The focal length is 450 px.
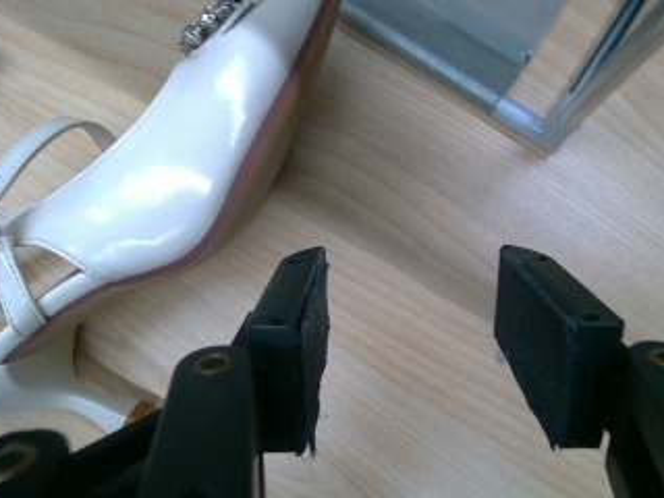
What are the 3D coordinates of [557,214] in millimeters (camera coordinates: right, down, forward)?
(107, -16, 206)

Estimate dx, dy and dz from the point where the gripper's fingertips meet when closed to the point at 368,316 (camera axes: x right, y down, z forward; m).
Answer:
(-0.002, 0.025, 0.097)

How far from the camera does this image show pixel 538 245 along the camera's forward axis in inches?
8.06

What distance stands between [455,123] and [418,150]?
0.90 inches

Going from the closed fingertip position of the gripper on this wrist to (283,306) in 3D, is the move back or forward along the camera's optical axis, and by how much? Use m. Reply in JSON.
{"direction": "back", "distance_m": 0.031}

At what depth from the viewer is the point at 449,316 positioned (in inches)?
8.07

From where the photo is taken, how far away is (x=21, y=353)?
6.82 inches

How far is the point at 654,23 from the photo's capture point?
121 millimetres

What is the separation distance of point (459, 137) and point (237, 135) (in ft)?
0.374

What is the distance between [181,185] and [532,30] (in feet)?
0.604

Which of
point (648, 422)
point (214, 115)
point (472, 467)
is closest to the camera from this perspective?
point (648, 422)

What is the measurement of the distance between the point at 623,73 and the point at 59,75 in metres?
0.250

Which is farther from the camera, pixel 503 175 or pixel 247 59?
pixel 503 175

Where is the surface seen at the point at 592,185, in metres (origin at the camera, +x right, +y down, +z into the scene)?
(0.126, -0.031, 0.206)

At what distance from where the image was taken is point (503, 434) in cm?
19.7

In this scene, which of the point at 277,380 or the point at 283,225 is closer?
the point at 277,380

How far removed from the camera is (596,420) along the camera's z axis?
0.234 ft

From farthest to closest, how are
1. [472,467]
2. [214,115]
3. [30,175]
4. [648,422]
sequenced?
[30,175], [472,467], [214,115], [648,422]

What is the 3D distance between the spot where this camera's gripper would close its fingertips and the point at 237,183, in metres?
0.069

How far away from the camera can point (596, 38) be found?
0.698 feet

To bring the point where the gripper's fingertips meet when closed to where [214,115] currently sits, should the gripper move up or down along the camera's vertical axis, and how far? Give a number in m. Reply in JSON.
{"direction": "up", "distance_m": 0.049}

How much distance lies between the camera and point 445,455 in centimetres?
19.9

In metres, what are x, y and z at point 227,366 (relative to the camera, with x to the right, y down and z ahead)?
(-0.016, 0.018, 0.070)

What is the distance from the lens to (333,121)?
21.9 cm

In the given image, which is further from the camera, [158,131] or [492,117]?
[492,117]

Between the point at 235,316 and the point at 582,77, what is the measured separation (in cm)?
20.3

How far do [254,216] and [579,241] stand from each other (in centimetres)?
15.4
